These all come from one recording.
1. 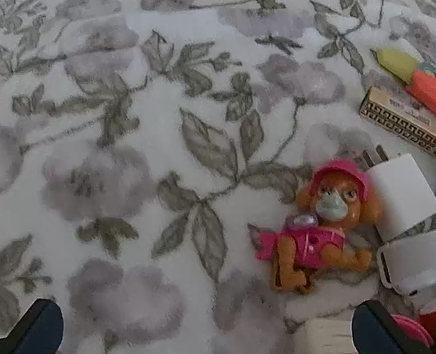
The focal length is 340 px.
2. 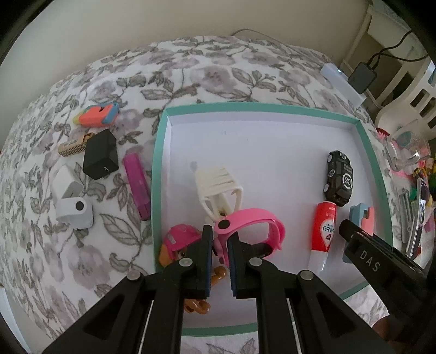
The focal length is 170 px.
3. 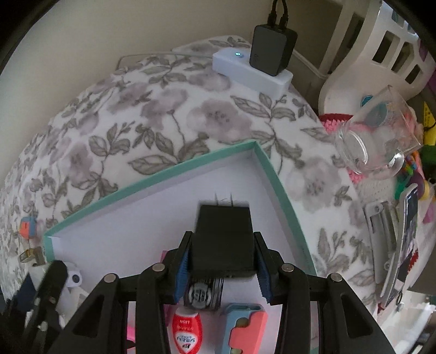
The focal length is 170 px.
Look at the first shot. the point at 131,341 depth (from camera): 16 cm.
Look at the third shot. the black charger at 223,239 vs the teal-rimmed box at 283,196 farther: The teal-rimmed box.
